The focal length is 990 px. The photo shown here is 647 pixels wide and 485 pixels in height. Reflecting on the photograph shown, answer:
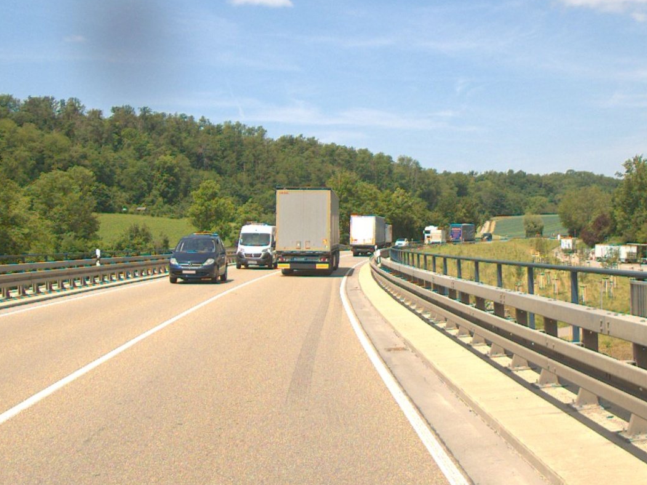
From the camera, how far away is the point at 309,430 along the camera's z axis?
809 cm

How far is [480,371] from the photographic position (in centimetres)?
1093

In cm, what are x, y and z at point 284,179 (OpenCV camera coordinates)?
(-177, -273, 4510)

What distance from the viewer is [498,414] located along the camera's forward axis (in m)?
8.42

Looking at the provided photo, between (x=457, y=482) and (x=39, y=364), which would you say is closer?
(x=457, y=482)

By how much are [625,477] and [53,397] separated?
18.5 feet

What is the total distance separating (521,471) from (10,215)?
7160 centimetres

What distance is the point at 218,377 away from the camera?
1106 centimetres

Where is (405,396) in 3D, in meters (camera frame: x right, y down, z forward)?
(0.82, 1.47, 10.01)

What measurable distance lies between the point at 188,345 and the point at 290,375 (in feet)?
11.5

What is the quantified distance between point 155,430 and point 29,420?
1202mm

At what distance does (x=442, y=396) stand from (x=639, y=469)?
3.83 m

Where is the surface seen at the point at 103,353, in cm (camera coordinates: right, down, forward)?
(-296, 142, 1328)

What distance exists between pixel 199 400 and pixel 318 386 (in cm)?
166

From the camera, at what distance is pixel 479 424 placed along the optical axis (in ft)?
27.6

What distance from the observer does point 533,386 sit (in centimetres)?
965

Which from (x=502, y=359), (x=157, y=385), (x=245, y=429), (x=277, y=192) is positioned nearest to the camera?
(x=245, y=429)

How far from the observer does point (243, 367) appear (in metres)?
12.1

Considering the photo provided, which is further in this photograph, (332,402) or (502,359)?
(502,359)

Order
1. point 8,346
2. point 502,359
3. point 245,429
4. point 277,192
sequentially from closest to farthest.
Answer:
point 245,429 → point 502,359 → point 8,346 → point 277,192

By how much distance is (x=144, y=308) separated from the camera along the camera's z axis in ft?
73.4

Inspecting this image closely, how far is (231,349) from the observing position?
14.0m

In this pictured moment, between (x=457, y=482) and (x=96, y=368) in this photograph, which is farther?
(x=96, y=368)
